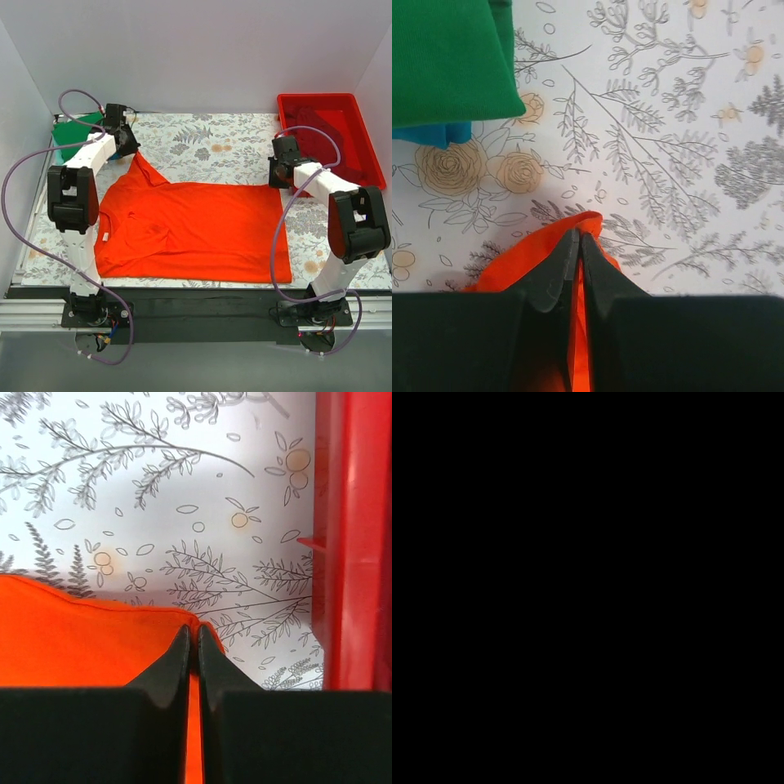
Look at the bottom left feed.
more remote of the point at (317, 563) and the point at (345, 481):
point at (317, 563)
range the point at (317, 563) to the point at (249, 474) (cm):
5.9
depth reading for the point at (249, 474) (cm):
16.7
the point at (173, 540)-the point at (344, 595) closer to camera:
point at (344, 595)
the point at (247, 528) observed depth (cm):
17.5
